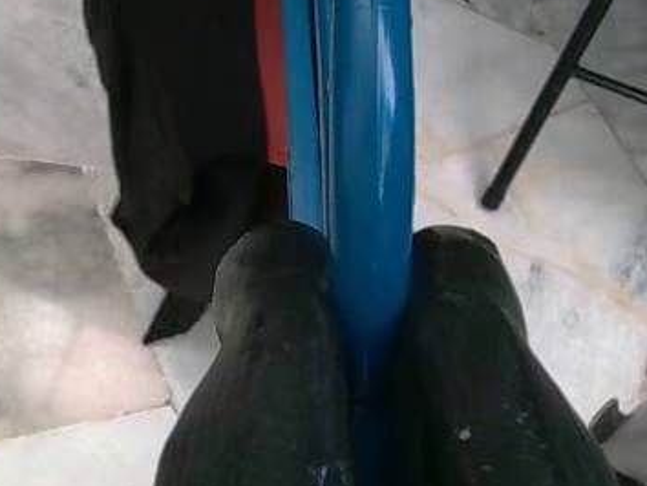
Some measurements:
camera depth of the spot at (6, 333) ... 74 centimetres
the spot at (481, 66) depth value ... 94 centimetres
3D dist the spot at (167, 395) to the spot at (139, 408) ... 3 centimetres
viewer distance to the spot at (8, 349) ... 73 centimetres
the spot at (585, 338) observed depth ... 82 centimetres
the spot at (139, 408) distance from lens ... 74 centimetres
depth to the spot at (167, 395) ... 75 centimetres
